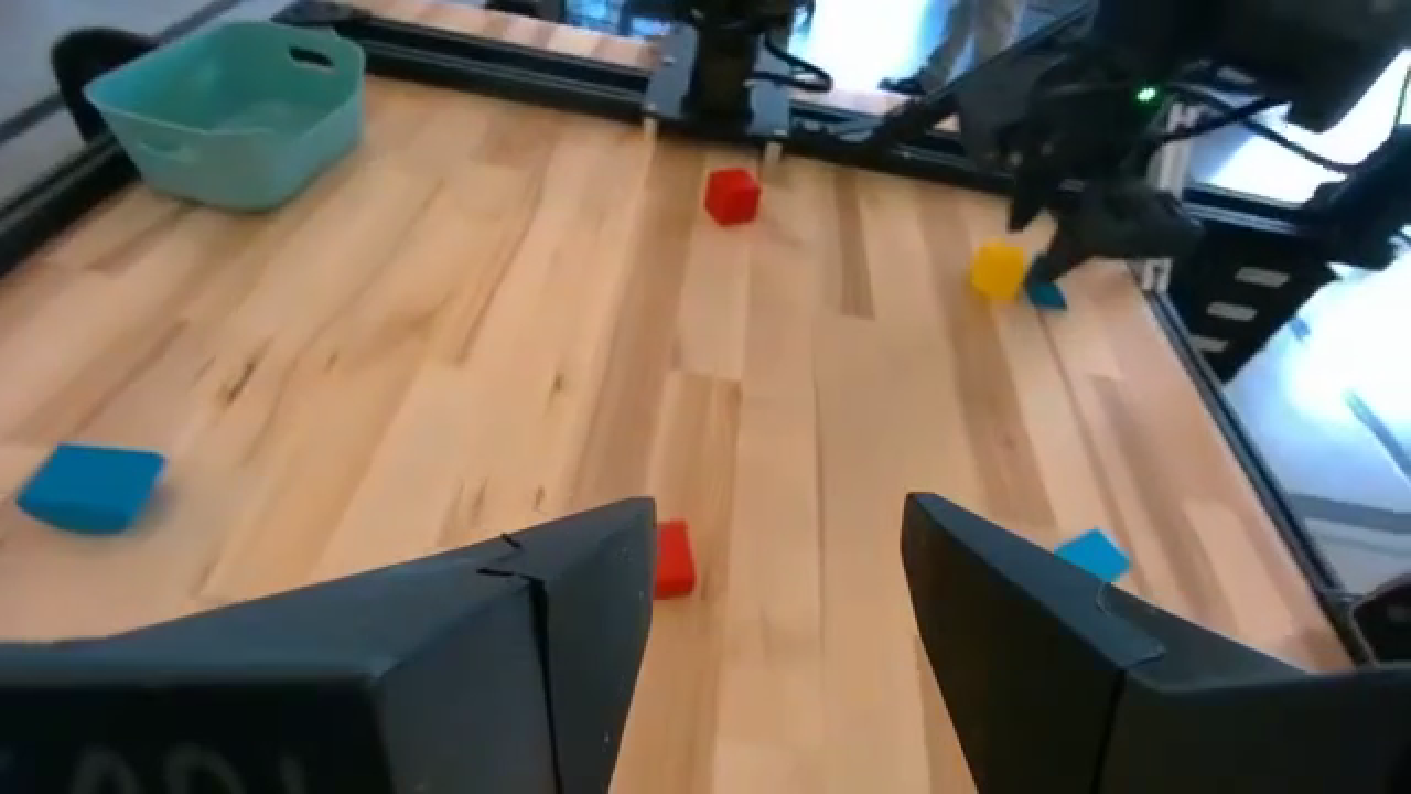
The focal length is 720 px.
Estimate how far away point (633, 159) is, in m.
0.58
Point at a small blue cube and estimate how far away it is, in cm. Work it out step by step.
Pixel: (84, 495)
Endpoints: (86, 532), (94, 446)
Size in the image = √((94 - 86)² + (532 - 446)²) = 86 px
Physical size ≈ 3.5 cm
Distance from the camera = focal length × physical size / size in the image = 720 × 3.5 / 86 = 29.3 cm
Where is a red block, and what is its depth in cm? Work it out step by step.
Pixel: (733, 188)
Endpoints: (733, 168), (733, 223)
Size in the image = 223 - 168 = 55 px
Physical size ≈ 4.0 cm
Distance from the camera = focal length × physical size / size in the image = 720 × 4.0 / 55 = 52.4 cm
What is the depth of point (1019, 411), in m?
0.45
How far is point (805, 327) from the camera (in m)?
0.47
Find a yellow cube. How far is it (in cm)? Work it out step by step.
Pixel: (1002, 261)
Endpoints: (998, 243), (998, 298)
Size in the image = 298 - 243 = 55 px
Physical size ≈ 4.0 cm
Distance from the camera = focal length × physical size / size in the image = 720 × 4.0 / 55 = 52.4 cm
